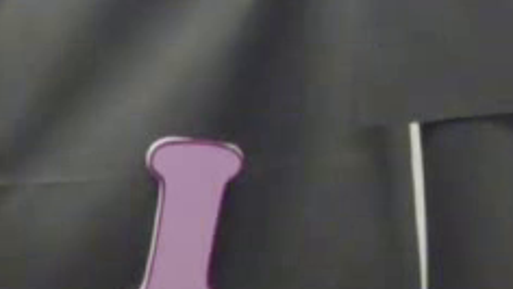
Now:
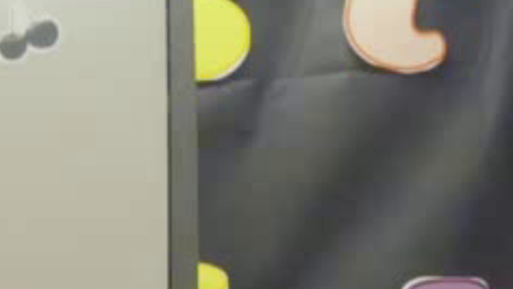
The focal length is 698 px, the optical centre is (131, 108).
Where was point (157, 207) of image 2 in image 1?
out of view
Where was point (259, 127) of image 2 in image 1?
out of view
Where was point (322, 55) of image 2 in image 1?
out of view
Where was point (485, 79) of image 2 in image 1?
out of view
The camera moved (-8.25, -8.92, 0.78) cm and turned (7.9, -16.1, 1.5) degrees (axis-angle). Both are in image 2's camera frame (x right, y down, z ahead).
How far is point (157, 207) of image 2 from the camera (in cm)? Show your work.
Same point in image 1: out of view, so can't triangulate
Estimated depth ≈ 40.9 cm
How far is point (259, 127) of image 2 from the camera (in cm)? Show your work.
Same point in image 1: out of view, so can't triangulate
Estimated depth ≈ 94.4 cm
